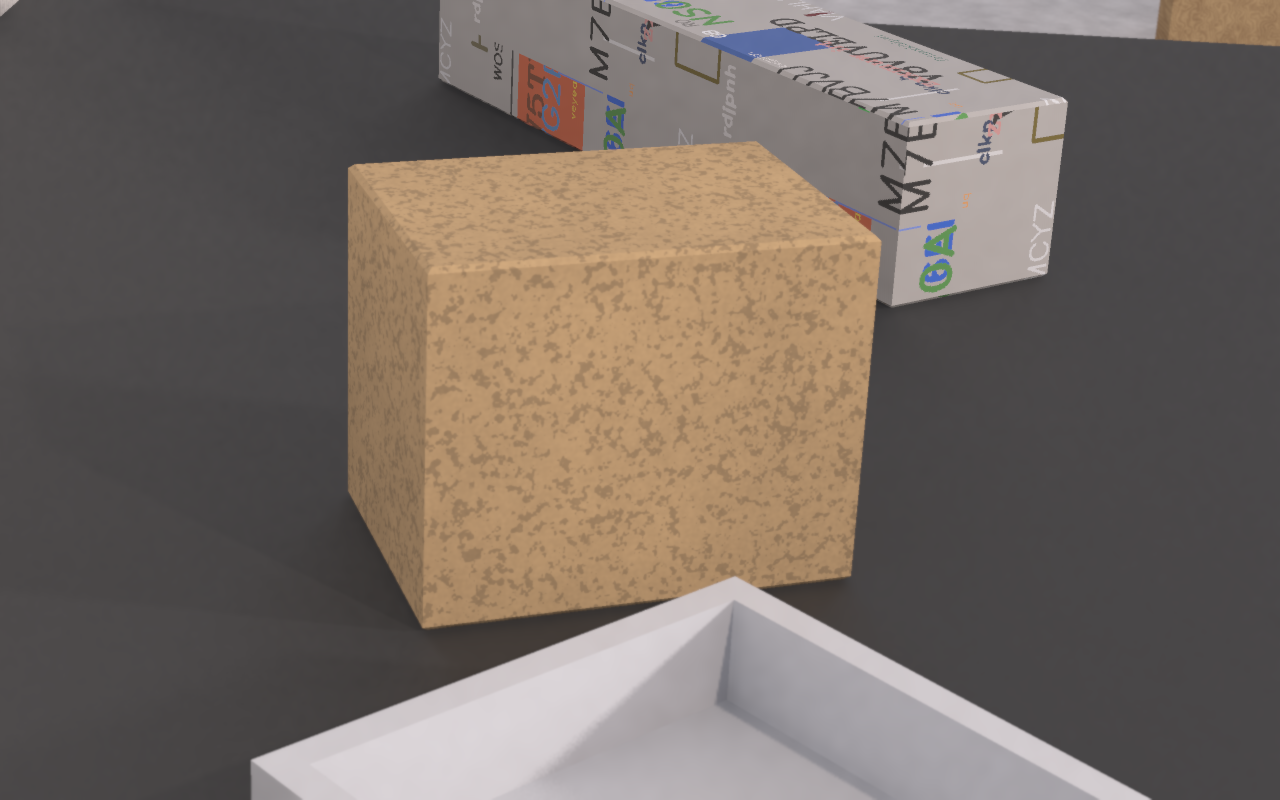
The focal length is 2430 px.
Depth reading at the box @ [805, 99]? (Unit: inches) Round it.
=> 19 inches
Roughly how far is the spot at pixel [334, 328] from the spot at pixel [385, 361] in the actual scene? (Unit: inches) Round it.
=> 4 inches
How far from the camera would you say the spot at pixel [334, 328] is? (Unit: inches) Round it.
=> 18 inches
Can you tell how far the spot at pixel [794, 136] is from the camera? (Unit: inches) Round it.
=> 19 inches
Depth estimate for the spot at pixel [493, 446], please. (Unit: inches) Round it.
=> 13 inches
